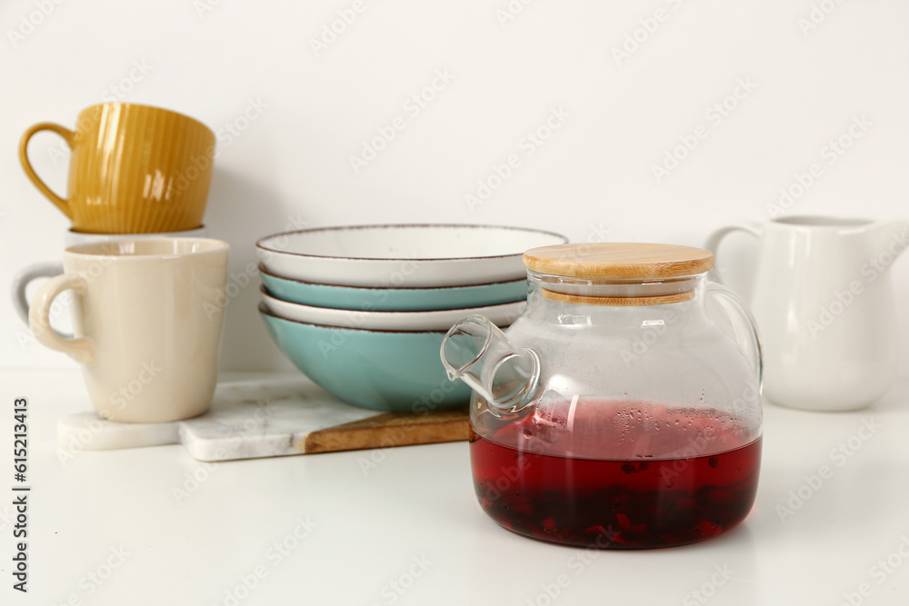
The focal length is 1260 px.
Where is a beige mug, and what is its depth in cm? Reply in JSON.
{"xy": [142, 323], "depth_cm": 72.3}
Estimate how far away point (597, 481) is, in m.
0.58
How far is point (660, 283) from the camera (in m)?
0.60
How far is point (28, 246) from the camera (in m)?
0.89
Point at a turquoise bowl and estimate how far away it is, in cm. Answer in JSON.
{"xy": [392, 294], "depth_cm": 73.1}
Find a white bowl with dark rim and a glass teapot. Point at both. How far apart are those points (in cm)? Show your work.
White bowl with dark rim: pixel (403, 254), depth ≈ 85.6 cm
Glass teapot: pixel (615, 399), depth ≈ 59.3 cm
Offset in the image plane ≈ 13.6 cm
Depth offset = 85.6 − 59.3 = 26.3 cm
Distance = √(offset in the image plane² + depth offset²) = √(13.6² + 26.3²) = 29.6 cm
